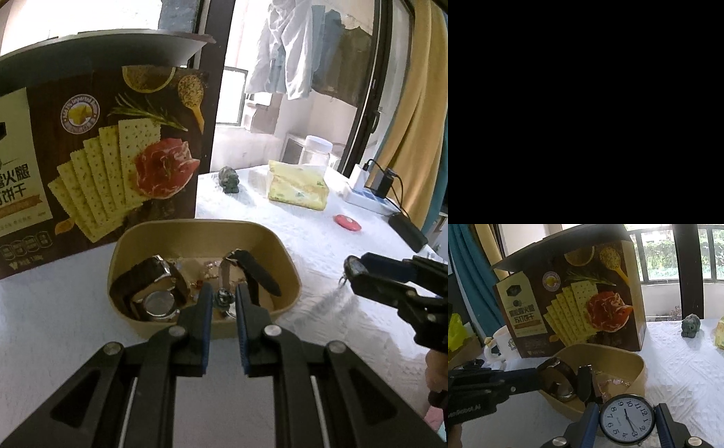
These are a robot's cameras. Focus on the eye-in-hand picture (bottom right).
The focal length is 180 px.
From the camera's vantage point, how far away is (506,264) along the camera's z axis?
377 mm

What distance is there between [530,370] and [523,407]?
0.148m

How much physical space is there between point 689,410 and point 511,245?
1.798 meters

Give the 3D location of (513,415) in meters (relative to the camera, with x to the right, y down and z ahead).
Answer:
(-0.138, 0.134, 0.286)

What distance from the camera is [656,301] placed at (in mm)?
1805

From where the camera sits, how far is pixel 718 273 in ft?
4.872

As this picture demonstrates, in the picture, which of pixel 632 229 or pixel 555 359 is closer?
pixel 555 359

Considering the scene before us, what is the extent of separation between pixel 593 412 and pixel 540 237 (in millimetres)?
2099

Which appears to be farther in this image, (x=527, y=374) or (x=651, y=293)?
(x=651, y=293)

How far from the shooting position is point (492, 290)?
603 millimetres

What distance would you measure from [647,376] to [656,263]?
6.155ft

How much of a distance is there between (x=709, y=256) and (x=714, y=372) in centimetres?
186.1

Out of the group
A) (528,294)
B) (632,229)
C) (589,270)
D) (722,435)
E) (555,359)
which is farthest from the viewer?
(632,229)

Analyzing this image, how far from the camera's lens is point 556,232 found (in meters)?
1.865

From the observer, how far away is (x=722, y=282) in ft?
4.685

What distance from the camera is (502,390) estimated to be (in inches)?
5.58

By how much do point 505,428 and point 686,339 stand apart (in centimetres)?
38.0

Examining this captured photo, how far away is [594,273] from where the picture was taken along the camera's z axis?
30.0 cm

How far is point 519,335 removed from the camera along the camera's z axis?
44.2 centimetres

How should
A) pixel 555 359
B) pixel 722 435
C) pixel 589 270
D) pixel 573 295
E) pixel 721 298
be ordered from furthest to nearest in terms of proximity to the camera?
pixel 721 298, pixel 573 295, pixel 589 270, pixel 555 359, pixel 722 435

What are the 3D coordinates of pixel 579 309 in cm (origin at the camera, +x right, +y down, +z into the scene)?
(-1.4, -5.0, 34.4)

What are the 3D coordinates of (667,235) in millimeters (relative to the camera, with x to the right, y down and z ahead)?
(799, -1126, 1588)

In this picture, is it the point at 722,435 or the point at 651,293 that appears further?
the point at 651,293
